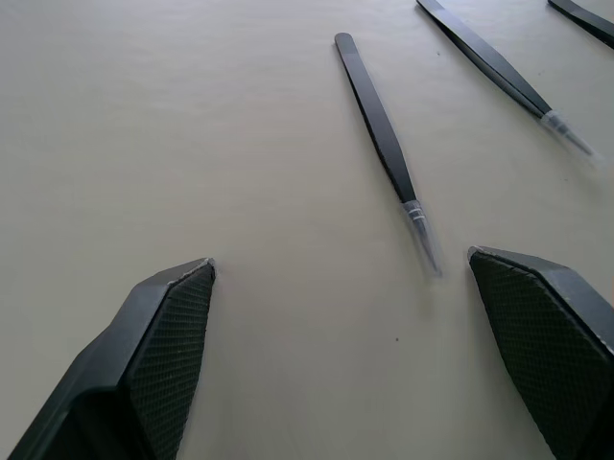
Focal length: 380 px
Please report the distance between the lens and the spot at pixel (554, 157).
(A) 12.5 centimetres
(B) 23.0 centimetres
=> A
Please report the distance between the lens and the spot at pixel (526, 396).
(A) 3.6 centimetres
(B) 16.7 centimetres
(C) 7.7 centimetres
(D) 1.6 centimetres
=> C
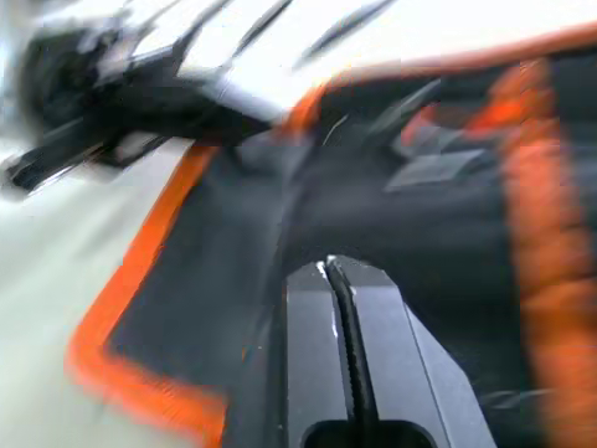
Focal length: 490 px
Please report the distance between the lens and the spot at pixel (256, 398).
(A) 13.3 centimetres
(B) 2.9 centimetres
(C) 28.7 centimetres
(D) 6.2 centimetres
=> D
Please report the distance between the lens and the spot at pixel (345, 396).
(A) 10.1 centimetres
(B) 6.0 centimetres
=> B
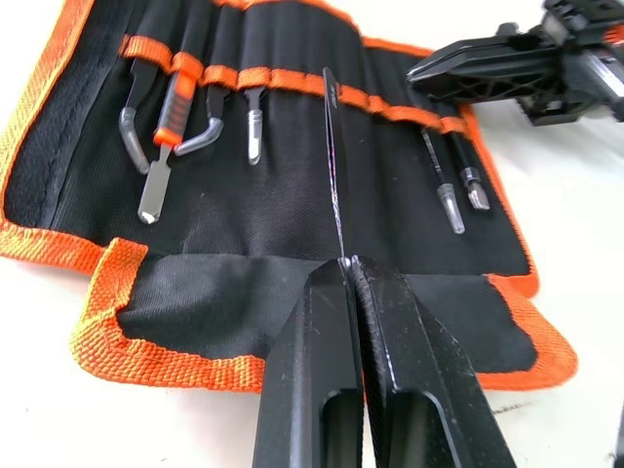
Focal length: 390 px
Please report the distance between the lens and the spot at pixel (509, 295).
(A) 26.9 centimetres
(B) 14.7 centimetres
=> B
Please report the distance between the lens and the spot at pixel (465, 294).
(A) 14.6 centimetres
(B) 8.2 centimetres
=> A
